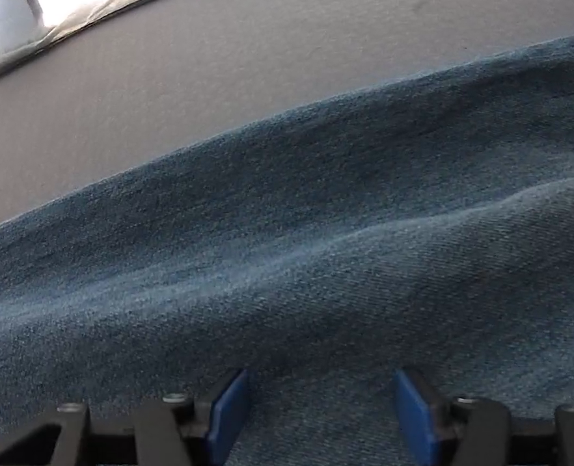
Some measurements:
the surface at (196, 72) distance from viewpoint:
33cm
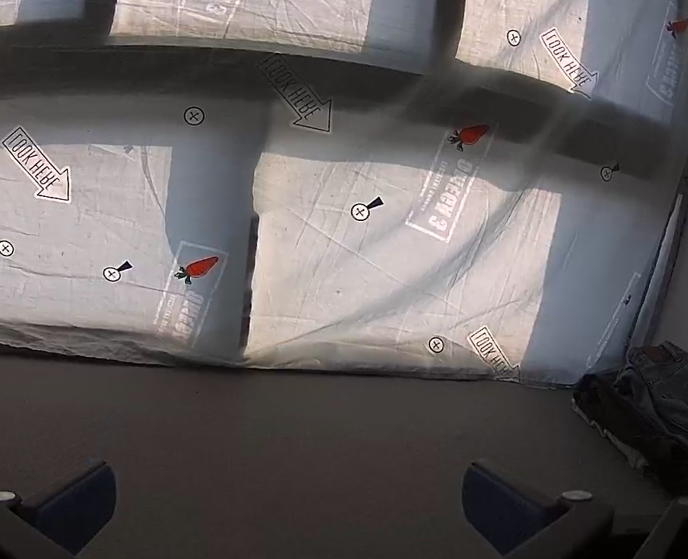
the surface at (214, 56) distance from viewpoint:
72cm
